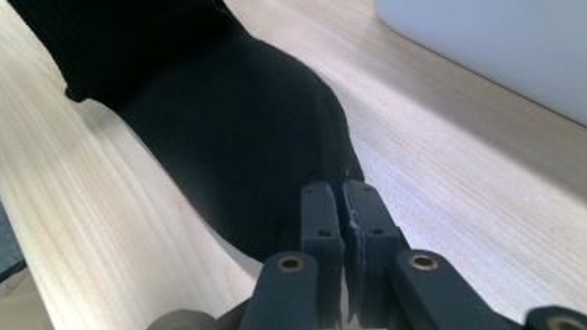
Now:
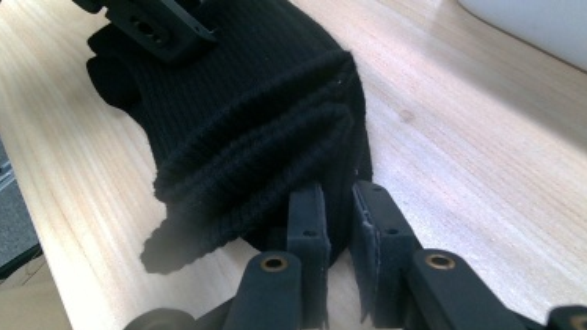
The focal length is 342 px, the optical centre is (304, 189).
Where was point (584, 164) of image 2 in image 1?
[480, 149]
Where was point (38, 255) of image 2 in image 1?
[19, 270]
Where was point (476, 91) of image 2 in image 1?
[396, 95]
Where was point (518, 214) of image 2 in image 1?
[428, 193]
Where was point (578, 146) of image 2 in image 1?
[475, 136]
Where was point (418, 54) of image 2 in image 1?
[349, 65]
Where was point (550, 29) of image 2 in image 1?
[449, 41]
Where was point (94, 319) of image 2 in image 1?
[69, 308]
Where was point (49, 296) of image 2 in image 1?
[29, 306]
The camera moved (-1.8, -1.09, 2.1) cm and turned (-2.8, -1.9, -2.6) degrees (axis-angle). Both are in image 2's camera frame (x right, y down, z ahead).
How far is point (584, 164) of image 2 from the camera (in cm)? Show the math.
In image 1: (480, 149)
Lens distortion: small
Corrected for the turn = (480, 149) rotated by (2.8, 1.9, 2.6) degrees = (498, 140)
Shift in x = 498 - 584 = -86 px
Pixels from centre = 498 - 304 = 194 px
Depth = (focal length * move right - pixels from centre * move ahead) / shift = (342 * (-1.8) - 194 * 2.1) / (-86) = (-615.6 - 407.4) / (-86) = -1023 / (-86) = 11.9 cm
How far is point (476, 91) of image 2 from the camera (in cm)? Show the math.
In image 1: (396, 95)
Lens distortion: small
Corrected for the turn = (396, 95) rotated by (2.8, 1.9, 2.6) degrees = (414, 80)
Shift in x = 414 - 476 = -62 px
Pixels from centre = 414 - 304 = 110 px
Depth = (focal length * move right - pixels from centre * move ahead) / shift = (342 * (-1.8) - 110 * 2.1) / (-62) = (-615.6 - 231) / (-62) = -846.6 / (-62) = 13.7 cm
